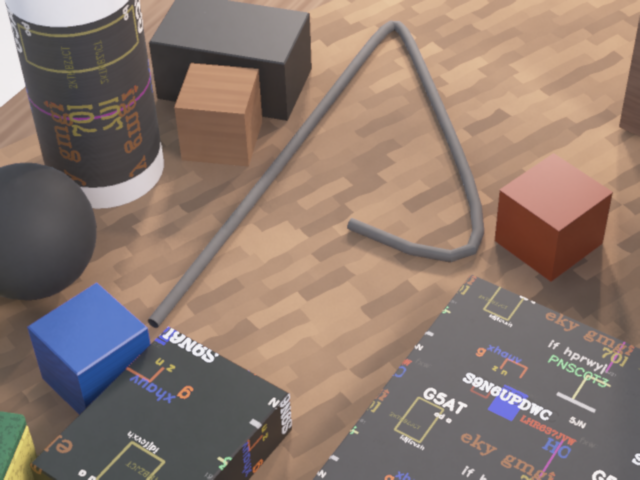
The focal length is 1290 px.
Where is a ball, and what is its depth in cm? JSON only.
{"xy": [42, 231], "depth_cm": 59.3}
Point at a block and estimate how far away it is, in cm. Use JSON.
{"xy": [86, 345], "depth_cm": 56.6}
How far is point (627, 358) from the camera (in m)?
0.57
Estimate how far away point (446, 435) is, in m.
0.55
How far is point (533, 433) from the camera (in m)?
0.55
